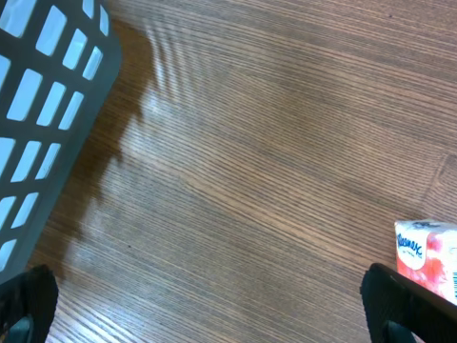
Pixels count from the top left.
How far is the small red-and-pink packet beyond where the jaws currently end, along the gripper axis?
approx. 57 millimeters
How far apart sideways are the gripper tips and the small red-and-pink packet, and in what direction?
125 millimeters right
